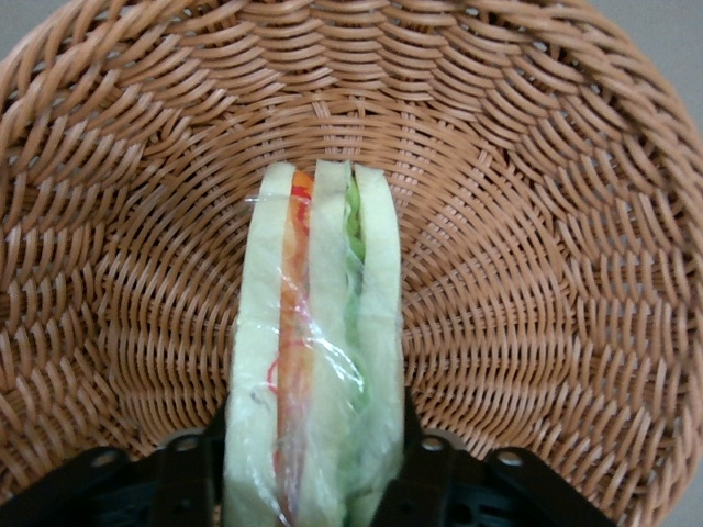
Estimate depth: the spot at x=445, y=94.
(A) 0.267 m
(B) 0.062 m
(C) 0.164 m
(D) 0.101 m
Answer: C
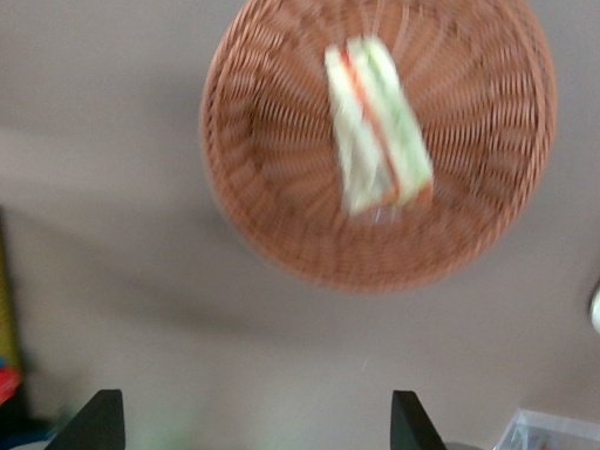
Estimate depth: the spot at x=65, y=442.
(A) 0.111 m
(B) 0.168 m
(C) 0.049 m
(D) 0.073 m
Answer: A
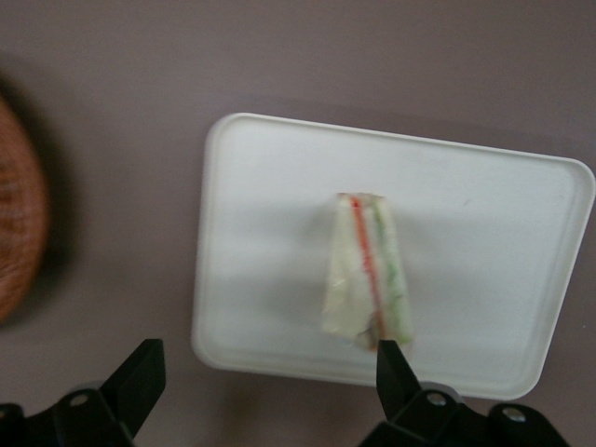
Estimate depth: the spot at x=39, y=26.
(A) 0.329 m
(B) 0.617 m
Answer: A
